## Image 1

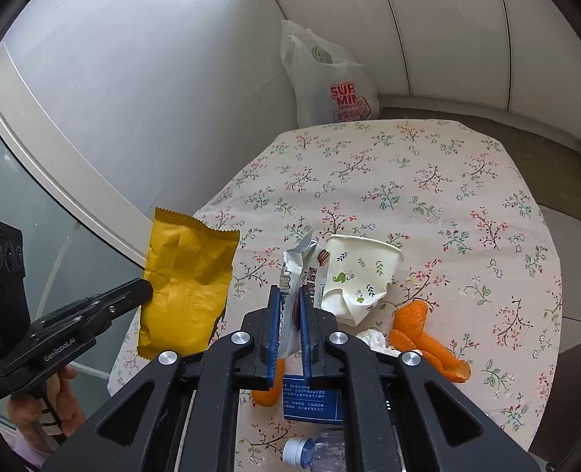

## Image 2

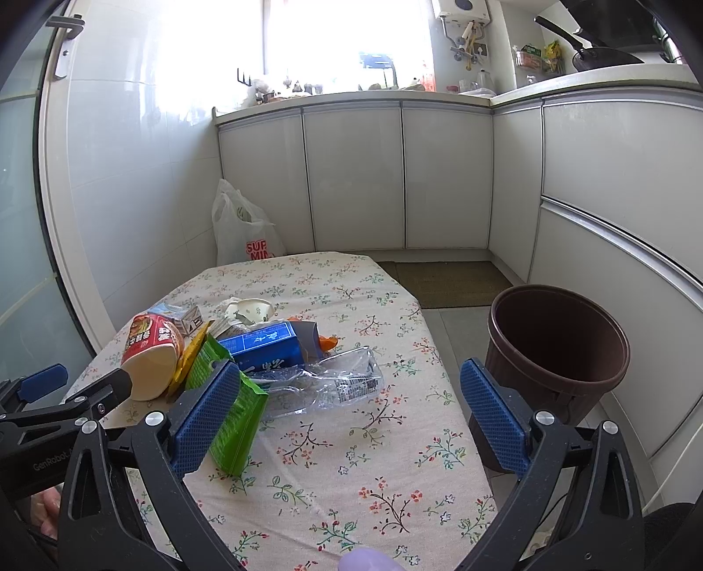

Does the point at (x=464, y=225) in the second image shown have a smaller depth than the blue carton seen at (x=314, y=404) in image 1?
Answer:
no
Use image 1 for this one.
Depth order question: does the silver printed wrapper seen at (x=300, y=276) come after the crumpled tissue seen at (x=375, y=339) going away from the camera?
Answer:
no
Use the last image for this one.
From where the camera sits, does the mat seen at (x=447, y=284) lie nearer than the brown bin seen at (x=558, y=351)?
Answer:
no
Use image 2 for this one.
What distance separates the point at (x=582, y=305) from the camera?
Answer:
36 centimeters
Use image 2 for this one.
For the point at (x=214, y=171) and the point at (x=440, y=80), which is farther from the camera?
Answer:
the point at (x=440, y=80)
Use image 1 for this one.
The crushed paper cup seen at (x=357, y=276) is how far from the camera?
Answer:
21 centimeters
